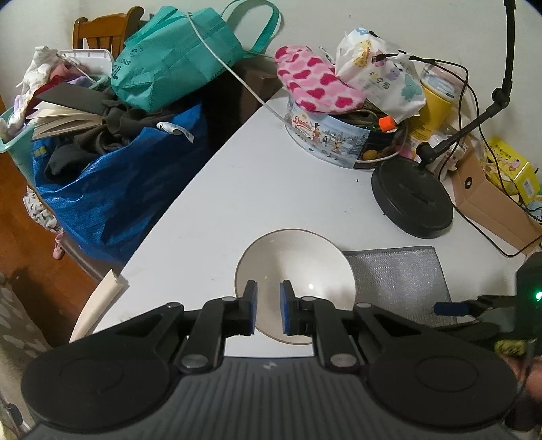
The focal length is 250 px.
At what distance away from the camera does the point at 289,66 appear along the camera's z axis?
0.378 meters

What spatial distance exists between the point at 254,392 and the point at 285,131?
463mm

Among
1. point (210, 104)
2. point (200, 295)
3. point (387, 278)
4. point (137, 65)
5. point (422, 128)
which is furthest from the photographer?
point (210, 104)

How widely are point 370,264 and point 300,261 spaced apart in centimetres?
11.4

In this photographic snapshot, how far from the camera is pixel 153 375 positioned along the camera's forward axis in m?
0.049

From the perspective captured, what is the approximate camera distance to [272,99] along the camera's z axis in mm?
519

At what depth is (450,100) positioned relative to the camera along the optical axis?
0.329 meters

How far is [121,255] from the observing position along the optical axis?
453 mm

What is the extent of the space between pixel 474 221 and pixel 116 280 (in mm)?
633

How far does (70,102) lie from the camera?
0.307m

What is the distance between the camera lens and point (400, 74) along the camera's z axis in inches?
12.05

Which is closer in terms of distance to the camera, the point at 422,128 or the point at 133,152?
the point at 133,152

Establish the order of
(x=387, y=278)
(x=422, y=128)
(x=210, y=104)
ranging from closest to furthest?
(x=387, y=278) → (x=422, y=128) → (x=210, y=104)

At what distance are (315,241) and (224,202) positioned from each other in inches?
5.88

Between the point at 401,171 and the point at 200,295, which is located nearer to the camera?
the point at 200,295

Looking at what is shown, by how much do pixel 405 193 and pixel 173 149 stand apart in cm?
40.7

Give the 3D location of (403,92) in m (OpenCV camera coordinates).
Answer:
(0.221, -0.219, 0.329)

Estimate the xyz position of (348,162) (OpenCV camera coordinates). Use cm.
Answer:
(13.5, -10.8, 40.9)

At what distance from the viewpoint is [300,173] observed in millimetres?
396

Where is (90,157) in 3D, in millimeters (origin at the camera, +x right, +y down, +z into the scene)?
(-287, -111, 323)

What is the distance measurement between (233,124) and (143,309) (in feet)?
1.573

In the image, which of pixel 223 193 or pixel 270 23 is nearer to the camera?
pixel 223 193

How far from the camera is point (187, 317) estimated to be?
8.7 cm
